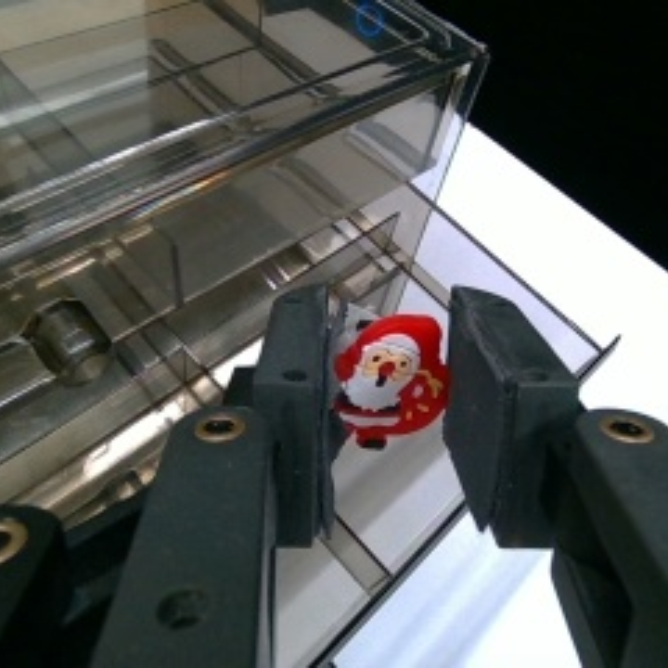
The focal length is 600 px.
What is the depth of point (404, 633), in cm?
15.8
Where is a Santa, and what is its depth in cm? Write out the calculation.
Location: (388, 368)
Edges: (391, 318), (391, 435)
Size in the image = 435 − 318 = 117 px
Real size ≈ 2.1 cm
Depth = focal length × real size / size in the image = 600 × 2.1 / 117 = 10.8 cm
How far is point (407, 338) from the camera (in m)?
0.103
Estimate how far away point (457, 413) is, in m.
0.101
